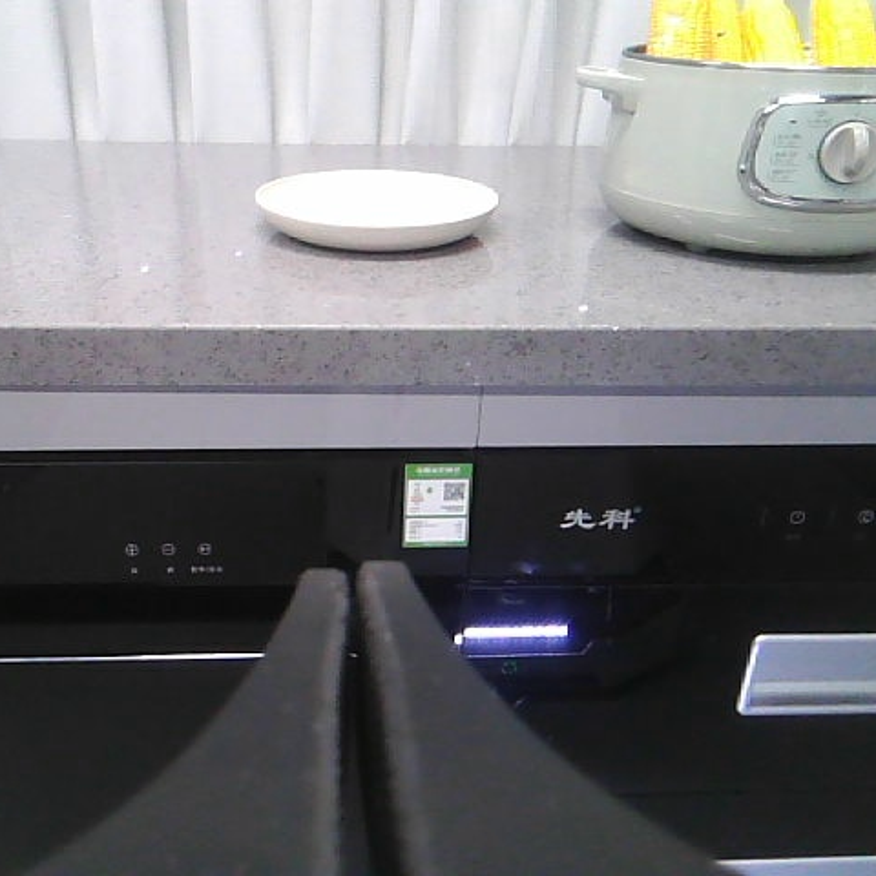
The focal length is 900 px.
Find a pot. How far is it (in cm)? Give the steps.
Position in the image: (729, 156)
Edges: (762, 252), (766, 66)
Apparent span = sqrt((766 - 762)^2 + (252 - 66)^2) = 186 px
True span ≈ 12.3 cm
Distance from the camera = focal length * true span / apparent span = 900 * 12.3 / 186 = 59.5 cm
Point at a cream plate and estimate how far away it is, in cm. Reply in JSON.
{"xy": [433, 201], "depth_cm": 78.3}
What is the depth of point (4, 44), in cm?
106.2
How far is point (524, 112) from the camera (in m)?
1.097
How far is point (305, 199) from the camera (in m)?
0.778
